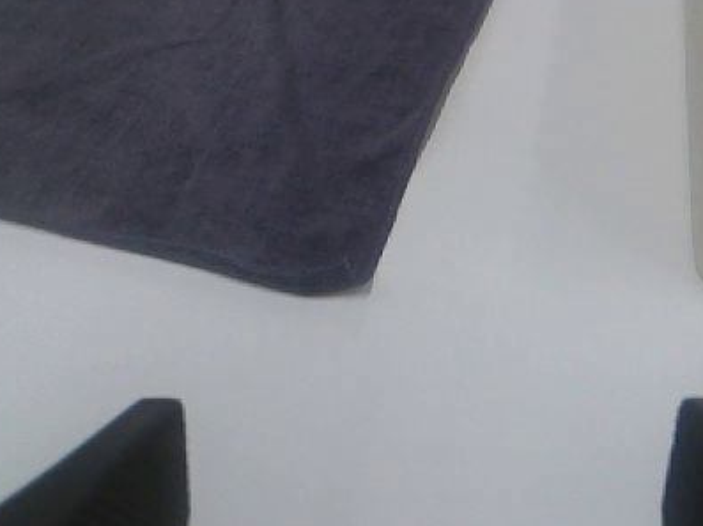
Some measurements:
Question: How much farther away does the towel @ [188, 69] sit than pixel [505, 470], in cm?
Answer: ~17.2 centimeters

Question: Depth estimate for pixel [436, 176], please. I need it in cm.
Answer: ~49.4 centimeters

Question: I'd like the distance from the camera to pixel [236, 498]. I need it in cm.
Answer: ~38.2 centimeters

Question: Guess how far pixel [82, 519] is from the lens. I need it in cm.
Answer: ~9.0 centimeters

Question: Farther one, pixel [533, 15] or pixel [661, 434]?
Answer: pixel [533, 15]

Question: Please determine how far apart pixel [505, 470] and the towel @ [188, 69] are. I need it in cm.
Answer: ~31.8 centimeters

